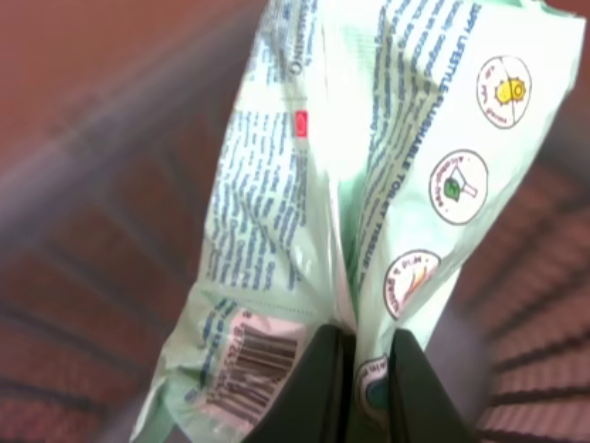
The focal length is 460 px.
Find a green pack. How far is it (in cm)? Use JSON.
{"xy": [409, 80], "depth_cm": 9.6}
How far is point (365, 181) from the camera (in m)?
0.098
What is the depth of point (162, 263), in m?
0.310
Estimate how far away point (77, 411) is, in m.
0.323
